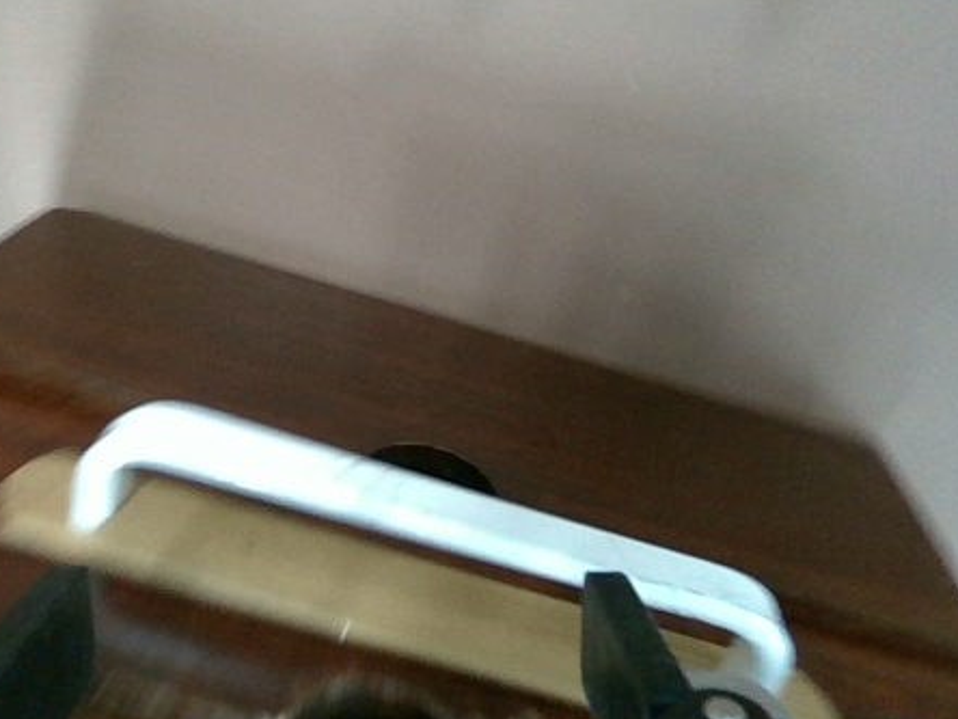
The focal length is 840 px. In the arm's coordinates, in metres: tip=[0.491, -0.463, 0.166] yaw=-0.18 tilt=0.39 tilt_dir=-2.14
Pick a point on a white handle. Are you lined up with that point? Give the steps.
White handle: pixel (428, 504)
Going straight down, the gripper lands at: (358, 530)
Gap right in the picture: about 0.015 m
Gap up in the picture: about 0.007 m
Picture right, in the arm's axes = (cos(yaw), sin(yaw)) = (cos(-0.18), sin(-0.18)) = (0.984, -0.179)
Picture up, in the arm's axes = (-sin(yaw), cos(yaw)) = (0.179, 0.984)
Move = gap right * picture right + gap up * picture up = 0.015 * (0.984, -0.179) + 0.007 * (0.179, 0.984) = (0.016, 0.004) m
New position = tip + move = (0.491, -0.463) + (0.016, 0.004) = (0.507, -0.459) m
Distance to move = sqrt(0.016^2 + 0.004^2) = 0.016 m
Lined up (within 0.02 m)? 0.016 < 0.02, so yes
